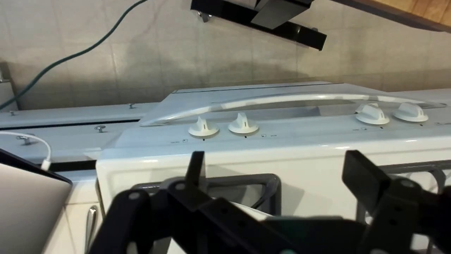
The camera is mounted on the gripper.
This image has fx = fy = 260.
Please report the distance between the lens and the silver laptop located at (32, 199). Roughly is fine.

Somewhere near 41cm.

